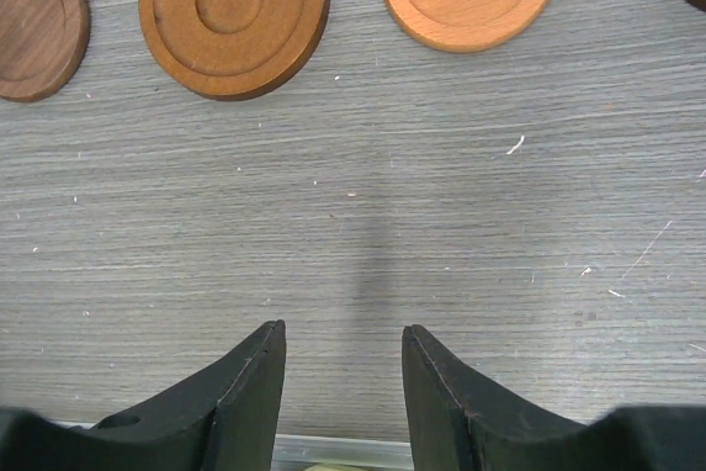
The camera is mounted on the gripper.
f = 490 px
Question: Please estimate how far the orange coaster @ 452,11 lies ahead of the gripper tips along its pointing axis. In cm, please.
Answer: 17.7 cm

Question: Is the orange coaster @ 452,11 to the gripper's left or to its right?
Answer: Right

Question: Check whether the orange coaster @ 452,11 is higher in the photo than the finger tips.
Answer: Yes

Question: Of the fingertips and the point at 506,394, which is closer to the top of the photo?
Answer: The fingertips

